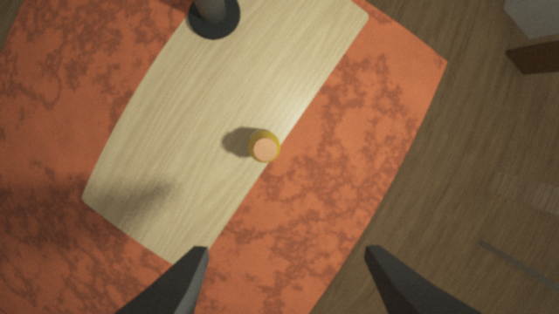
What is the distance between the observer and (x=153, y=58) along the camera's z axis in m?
0.447

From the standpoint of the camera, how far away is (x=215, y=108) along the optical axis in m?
0.470

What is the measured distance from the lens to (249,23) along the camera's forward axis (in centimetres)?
45.4

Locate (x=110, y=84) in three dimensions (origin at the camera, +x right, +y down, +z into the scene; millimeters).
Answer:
(-306, -132, 444)

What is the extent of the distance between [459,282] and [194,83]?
6.717ft

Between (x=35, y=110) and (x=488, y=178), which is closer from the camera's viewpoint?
(x=35, y=110)

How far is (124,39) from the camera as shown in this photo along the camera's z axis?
1.429 ft

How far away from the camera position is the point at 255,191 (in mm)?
496

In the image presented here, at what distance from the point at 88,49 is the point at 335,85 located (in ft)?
1.539

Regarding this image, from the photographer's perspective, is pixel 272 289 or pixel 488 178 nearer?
pixel 272 289

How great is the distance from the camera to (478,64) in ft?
4.511

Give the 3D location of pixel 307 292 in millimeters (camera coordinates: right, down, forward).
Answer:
(56, 277, 536)

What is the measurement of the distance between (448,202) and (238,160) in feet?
4.843

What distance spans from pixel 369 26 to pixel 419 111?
18.8cm

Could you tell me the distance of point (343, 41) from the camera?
18.66 inches

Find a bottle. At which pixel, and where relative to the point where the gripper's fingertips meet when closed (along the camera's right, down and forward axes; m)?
(264, 146), offset (-0.025, -0.068, 0.216)

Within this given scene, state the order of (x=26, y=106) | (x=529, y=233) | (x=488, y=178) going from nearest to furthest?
(x=26, y=106) < (x=488, y=178) < (x=529, y=233)

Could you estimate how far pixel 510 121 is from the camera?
1.451 meters
